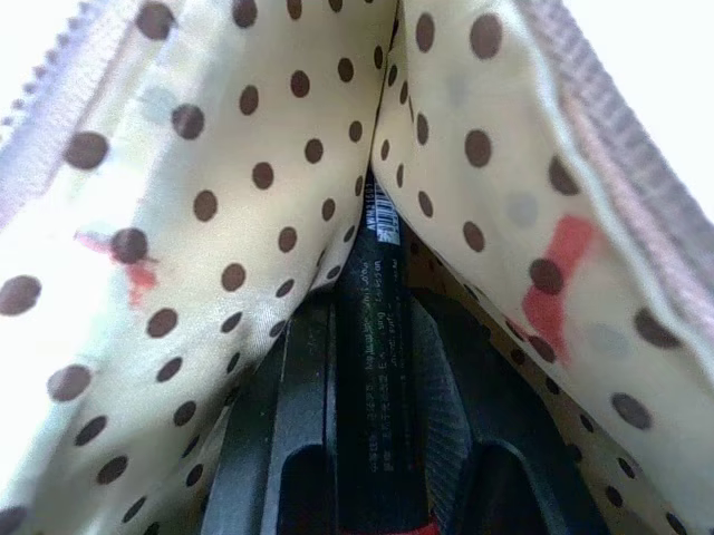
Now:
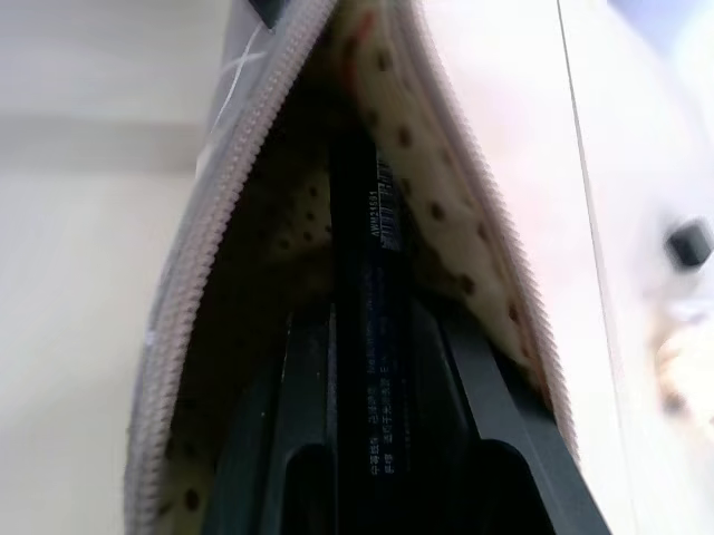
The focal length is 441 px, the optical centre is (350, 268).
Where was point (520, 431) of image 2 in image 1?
on the gripper
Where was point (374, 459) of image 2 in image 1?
moved
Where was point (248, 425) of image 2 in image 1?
on the gripper
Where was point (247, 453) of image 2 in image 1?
on the gripper
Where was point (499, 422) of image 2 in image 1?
on the gripper
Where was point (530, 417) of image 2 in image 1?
on the gripper
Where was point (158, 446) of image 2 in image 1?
on the gripper
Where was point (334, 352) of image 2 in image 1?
on the gripper
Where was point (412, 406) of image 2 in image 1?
on the gripper
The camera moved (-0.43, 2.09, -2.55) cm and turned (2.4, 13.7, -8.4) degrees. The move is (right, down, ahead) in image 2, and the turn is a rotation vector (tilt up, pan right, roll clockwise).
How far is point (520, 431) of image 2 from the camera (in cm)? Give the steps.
Same point in image 1: it moves with the camera, so can't triangulate
Depth by eye ≈ 5.9 cm
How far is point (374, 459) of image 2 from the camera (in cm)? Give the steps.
Same point in image 1: it moved, so can't triangulate
Depth by eye ≈ 7.3 cm
